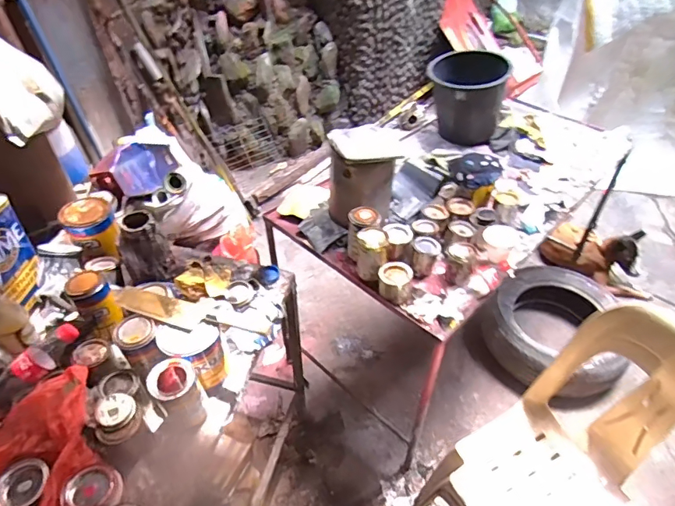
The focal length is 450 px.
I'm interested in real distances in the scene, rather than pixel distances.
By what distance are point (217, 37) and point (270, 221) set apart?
171.8 cm

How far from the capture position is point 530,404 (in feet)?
3.644

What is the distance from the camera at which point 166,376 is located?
77.1 centimetres

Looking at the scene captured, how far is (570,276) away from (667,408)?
105.5 centimetres

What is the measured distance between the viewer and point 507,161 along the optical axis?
61.20 inches

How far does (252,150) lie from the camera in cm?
265.4

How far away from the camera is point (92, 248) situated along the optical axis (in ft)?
3.426

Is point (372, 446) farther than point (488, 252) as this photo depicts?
Yes

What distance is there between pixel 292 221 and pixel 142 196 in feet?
2.231

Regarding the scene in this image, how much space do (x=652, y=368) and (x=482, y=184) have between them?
0.595 metres

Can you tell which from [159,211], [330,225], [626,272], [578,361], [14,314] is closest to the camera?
[14,314]

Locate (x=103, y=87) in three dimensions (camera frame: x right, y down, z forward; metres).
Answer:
(-0.924, -0.653, 1.858)

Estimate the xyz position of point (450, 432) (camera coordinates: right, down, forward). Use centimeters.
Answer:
(39.4, 62.6, 153.7)

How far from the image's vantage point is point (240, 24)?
2567 millimetres

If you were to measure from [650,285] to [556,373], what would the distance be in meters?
1.316

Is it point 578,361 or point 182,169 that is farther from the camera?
point 182,169

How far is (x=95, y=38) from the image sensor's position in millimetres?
1799

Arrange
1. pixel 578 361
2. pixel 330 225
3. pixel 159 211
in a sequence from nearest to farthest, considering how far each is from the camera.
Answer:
pixel 578 361 → pixel 330 225 → pixel 159 211

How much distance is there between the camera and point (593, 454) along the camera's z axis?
3.385 feet

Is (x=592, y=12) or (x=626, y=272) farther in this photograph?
(x=592, y=12)

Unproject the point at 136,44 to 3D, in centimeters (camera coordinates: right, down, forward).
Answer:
(-82.6, -85.6, 193.0)

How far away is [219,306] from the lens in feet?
3.007

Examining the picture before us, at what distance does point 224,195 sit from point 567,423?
5.632 ft
